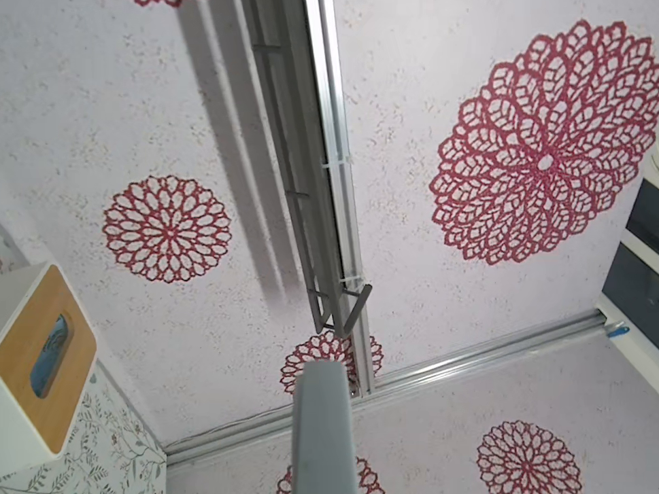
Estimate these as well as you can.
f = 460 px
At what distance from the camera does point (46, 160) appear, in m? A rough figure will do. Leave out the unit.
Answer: 0.54
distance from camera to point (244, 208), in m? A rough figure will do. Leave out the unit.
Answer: 0.65
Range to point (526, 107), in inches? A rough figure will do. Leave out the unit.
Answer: 26
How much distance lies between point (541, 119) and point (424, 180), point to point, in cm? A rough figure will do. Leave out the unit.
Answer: 19
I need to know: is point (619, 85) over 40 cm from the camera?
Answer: Yes
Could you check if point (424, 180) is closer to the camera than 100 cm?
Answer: Yes
